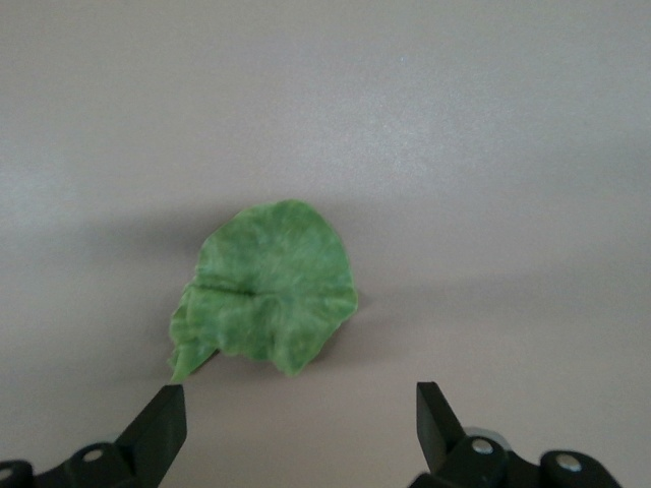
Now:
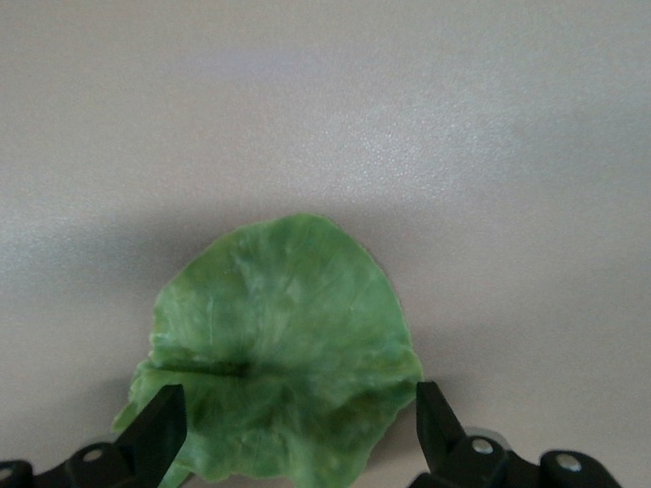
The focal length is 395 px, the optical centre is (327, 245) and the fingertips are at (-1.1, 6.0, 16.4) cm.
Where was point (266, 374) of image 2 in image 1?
[265, 293]
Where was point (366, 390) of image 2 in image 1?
[323, 306]
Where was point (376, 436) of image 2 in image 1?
[328, 334]
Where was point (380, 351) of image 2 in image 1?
[334, 284]
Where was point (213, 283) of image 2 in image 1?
[237, 237]
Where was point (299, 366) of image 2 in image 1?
[285, 288]
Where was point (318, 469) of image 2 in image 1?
[292, 348]
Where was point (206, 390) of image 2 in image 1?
[228, 301]
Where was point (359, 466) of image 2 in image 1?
[316, 348]
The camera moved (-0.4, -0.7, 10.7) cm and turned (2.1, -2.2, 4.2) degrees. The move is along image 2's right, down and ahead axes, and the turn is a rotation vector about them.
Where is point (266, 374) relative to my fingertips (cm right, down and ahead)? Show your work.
Same point in image 1: (265, 293)
Lens distortion: small
Corrected for the turn = (265, 293) rotated by (-2.1, 2.2, -4.2) degrees = (284, 311)
Shift in y = 311 − 374 = -63 px
Pixels from centre = 311 − 245 = 66 px
Depth = (focal length × move down − pixels from centre × move ahead) ÷ shift = (395 × (-0.7) − 66 × 10.7) ÷ (-63) = (-276.5 − 706.2) ÷ (-63) = -982.7 ÷ (-63) = 15.6 cm
Right of the camera = (x − centre x) × depth ÷ focal length = (266 − 327) × 15.6 ÷ 395 = -2.4 cm
Down from the camera = (y − centre y) × depth ÷ focal length = (374 − 245) × 15.6 ÷ 395 = 5.1 cm
Offset = (right, down, depth) − fingertips = (-2.4, 5.1, 15.6) − (-1.1, 6.0, 16.4) = (-1.3, -0.9, -0.8) cm
Would the fingertips close on that exact spot? yes
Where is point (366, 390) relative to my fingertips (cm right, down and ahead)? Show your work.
Same point in image 1: (323, 306)
Lens distortion: small
Corrected for the turn = (323, 306) rotated by (-2.1, 2.2, -4.2) degrees = (343, 321)
Shift in y = 321 − 390 = -69 px
Pixels from centre = 321 − 245 = 76 px
Depth = (focal length × move down − pixels from centre × move ahead) ÷ shift = (395 × (-0.7) − 76 × 10.7) ÷ (-69) = (-276.5 − 813.2) ÷ (-69) = -1089.7 ÷ (-69) = 15.8 cm
Right of the camera = (x − centre x) × depth ÷ focal length = (366 − 327) × 15.8 ÷ 395 = 1.6 cm
Down from the camera = (y − centre y) × depth ÷ focal length = (390 − 245) × 15.8 ÷ 395 = 5.8 cm
Offset = (right, down, depth) − fingertips = (1.6, 5.8, 15.8) − (-1.1, 6.0, 16.4) = (2.7, -0.2, -0.6) cm
Would the fingertips close on that exact spot? maybe
